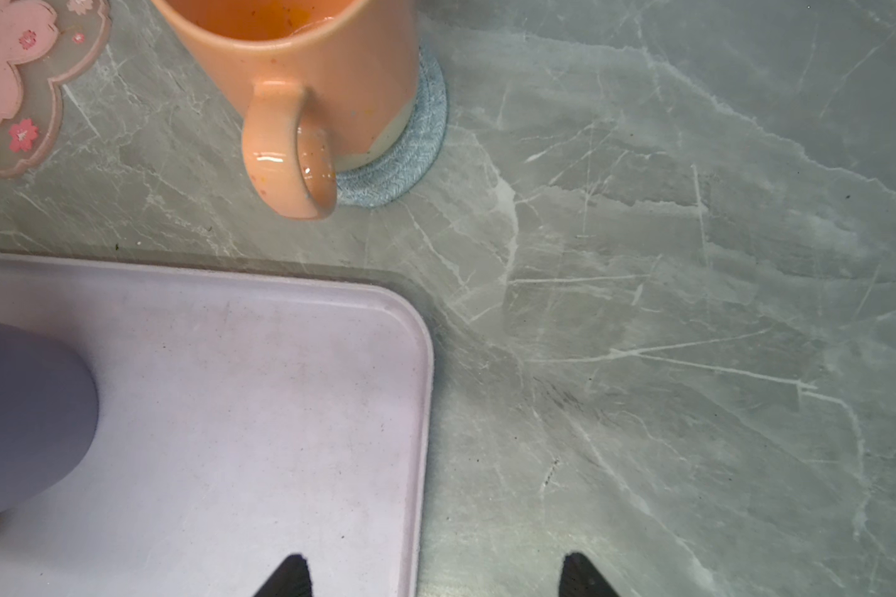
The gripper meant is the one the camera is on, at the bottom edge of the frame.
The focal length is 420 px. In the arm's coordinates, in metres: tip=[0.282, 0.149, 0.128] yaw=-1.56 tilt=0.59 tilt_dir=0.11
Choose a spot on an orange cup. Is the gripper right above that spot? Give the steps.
Orange cup: pixel (304, 41)
Going straight down, the gripper lands at: (446, 472)
Error right in the picture ≈ -0.039 m
Error up in the picture ≈ 0.138 m
Picture right, in the arm's axes = (cos(yaw), sin(yaw)) = (cos(-1.56), sin(-1.56)) = (0.011, -1.000)
Picture up, in the arm's axes = (-sin(yaw), cos(yaw)) = (1.000, 0.011)
Move = error right · picture right + error up · picture up = -0.039 · (0.011, -1.000) + 0.138 · (1.000, 0.011) = (0.138, 0.041) m
Goal = tip + move = (0.282, 0.149) + (0.138, 0.041) = (0.420, 0.190) m
Distance to move = √(0.138² + 0.041²) = 0.144 m
Lined up (within 0.02 m)? 0.144 ≥ 0.02, so no
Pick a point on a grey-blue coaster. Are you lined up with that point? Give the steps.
Grey-blue coaster: pixel (379, 182)
Going straight down, the gripper lands at: (446, 472)
Error right in the picture ≈ -0.032 m
Error up in the picture ≈ 0.139 m
Picture right, in the arm's axes = (cos(yaw), sin(yaw)) = (cos(-1.56), sin(-1.56)) = (0.011, -1.000)
Picture up, in the arm's axes = (-sin(yaw), cos(yaw)) = (1.000, 0.011)
Move = error right · picture right + error up · picture up = -0.032 · (0.011, -1.000) + 0.139 · (1.000, 0.011) = (0.139, 0.034) m
Goal = tip + move = (0.282, 0.149) + (0.139, 0.034) = (0.421, 0.183) m
Distance to move = √(0.139² + 0.034²) = 0.143 m
Lined up (within 0.02 m)? 0.143 ≥ 0.02, so no
